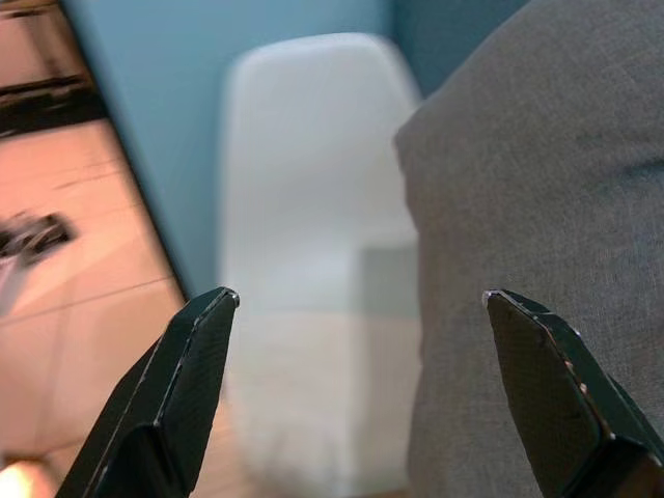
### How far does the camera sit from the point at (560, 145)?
The point at (560, 145) sits about 200 millimetres away.

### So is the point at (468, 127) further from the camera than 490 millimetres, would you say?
No

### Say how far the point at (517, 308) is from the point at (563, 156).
Around 133 millimetres, point to point.

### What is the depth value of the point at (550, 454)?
The point at (550, 454) sits about 81 millimetres away.

